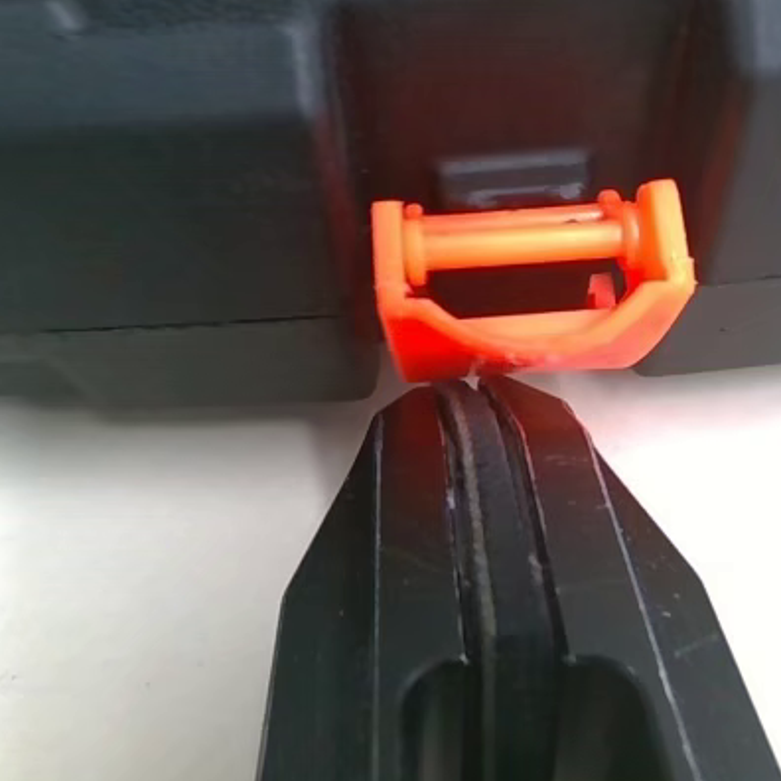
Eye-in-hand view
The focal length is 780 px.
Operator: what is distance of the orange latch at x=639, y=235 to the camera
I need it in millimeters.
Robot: Approximately 69 millimeters
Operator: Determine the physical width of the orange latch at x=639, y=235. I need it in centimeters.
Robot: Approximately 1.5 centimeters
